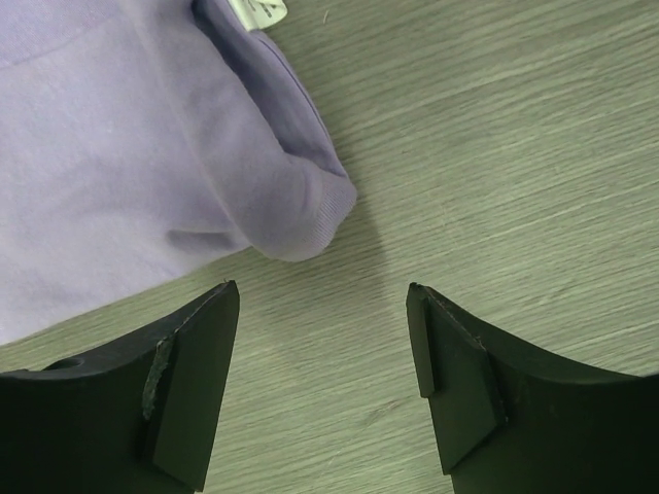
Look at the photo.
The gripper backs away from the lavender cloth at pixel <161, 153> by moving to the right.
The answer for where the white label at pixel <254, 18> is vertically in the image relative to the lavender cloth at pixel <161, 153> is up.
